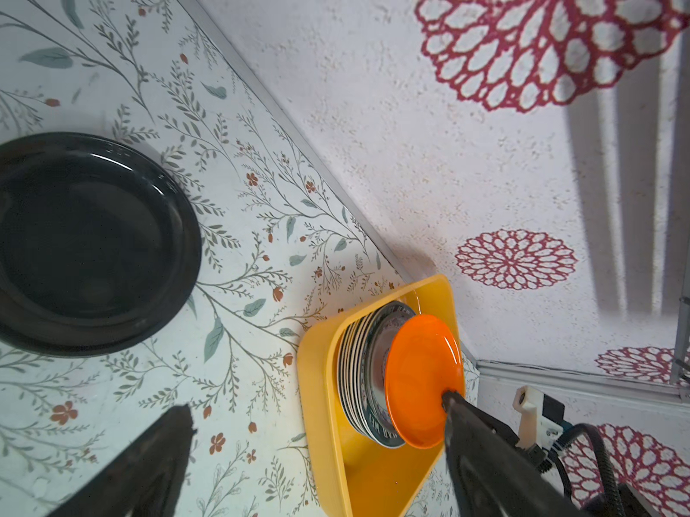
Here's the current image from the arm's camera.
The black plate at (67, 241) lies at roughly 7.4 in from the camera.
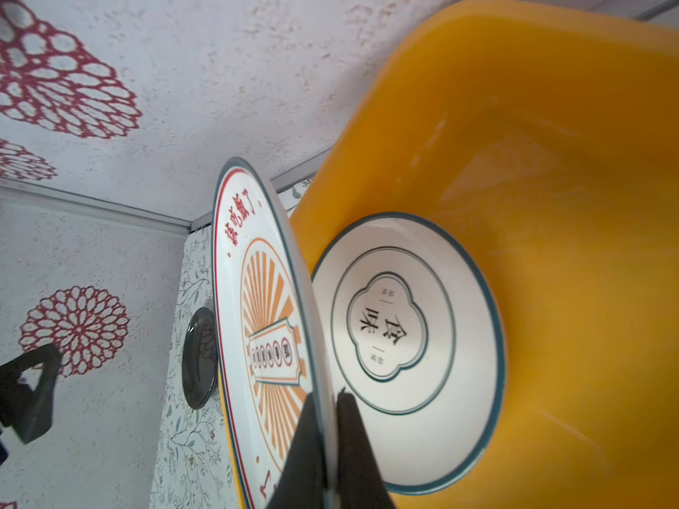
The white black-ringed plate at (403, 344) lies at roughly 8.1 in from the camera.
